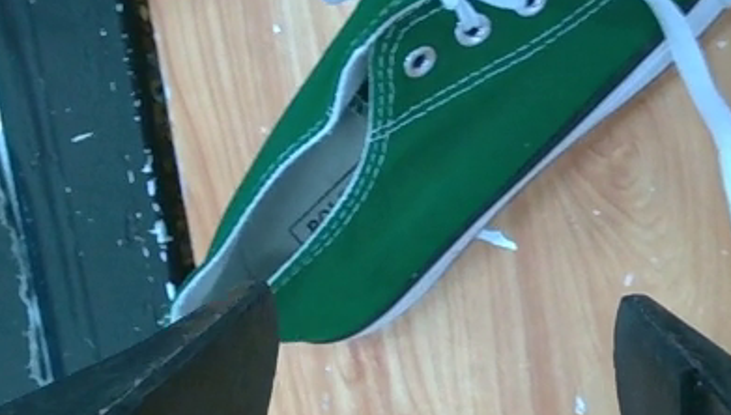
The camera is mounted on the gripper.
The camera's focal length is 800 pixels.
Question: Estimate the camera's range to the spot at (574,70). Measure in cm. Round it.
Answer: Somewhere near 23 cm.

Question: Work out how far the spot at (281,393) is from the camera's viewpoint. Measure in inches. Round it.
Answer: About 12 in from the camera.

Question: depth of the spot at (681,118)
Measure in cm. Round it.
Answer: Estimated at 25 cm.

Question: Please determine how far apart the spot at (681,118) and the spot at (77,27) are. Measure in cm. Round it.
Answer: Estimated: 23 cm.

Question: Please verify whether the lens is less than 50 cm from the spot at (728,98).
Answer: yes

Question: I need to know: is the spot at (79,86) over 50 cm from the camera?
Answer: no

